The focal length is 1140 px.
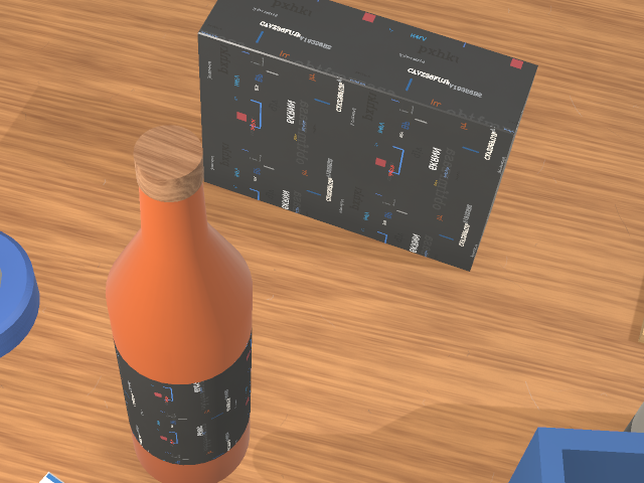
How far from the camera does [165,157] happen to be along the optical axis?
495 mm

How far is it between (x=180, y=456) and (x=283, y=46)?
0.263 meters

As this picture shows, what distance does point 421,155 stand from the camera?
0.744 metres

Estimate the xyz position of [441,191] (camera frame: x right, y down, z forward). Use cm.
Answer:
(8.1, -3.4, 76.6)

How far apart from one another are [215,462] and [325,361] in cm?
11.9

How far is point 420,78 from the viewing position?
2.348ft

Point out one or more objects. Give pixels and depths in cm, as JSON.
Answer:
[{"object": "box", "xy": [358, 121], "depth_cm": 73.9}, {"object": "bottle", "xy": [181, 321], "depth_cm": 56.1}]

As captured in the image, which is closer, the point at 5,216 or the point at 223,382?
the point at 223,382

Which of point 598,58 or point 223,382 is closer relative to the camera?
point 223,382

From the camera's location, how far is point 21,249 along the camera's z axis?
2.558ft

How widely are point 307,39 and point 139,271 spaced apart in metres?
0.240

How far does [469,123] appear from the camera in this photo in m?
0.702

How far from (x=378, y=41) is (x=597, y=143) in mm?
258

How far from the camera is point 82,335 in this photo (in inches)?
30.80

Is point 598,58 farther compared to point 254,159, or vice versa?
point 598,58

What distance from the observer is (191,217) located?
0.519 meters

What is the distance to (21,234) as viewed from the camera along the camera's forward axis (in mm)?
824

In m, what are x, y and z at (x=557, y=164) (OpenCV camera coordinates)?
(0.186, -0.061, 0.891)
